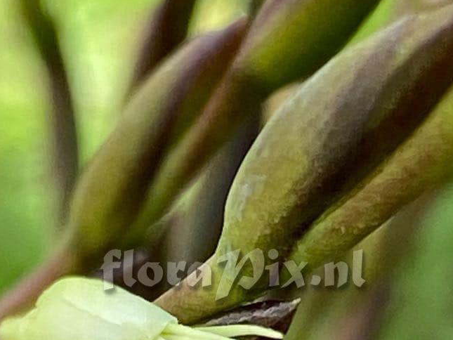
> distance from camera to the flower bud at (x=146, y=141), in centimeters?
10 centimeters
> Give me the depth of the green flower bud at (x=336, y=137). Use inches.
3 inches
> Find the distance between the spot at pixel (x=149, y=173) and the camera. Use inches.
4 inches
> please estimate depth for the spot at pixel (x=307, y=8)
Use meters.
0.10 meters
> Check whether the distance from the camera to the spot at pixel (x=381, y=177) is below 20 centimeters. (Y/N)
Y
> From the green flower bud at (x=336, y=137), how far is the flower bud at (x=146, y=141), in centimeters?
2 centimeters
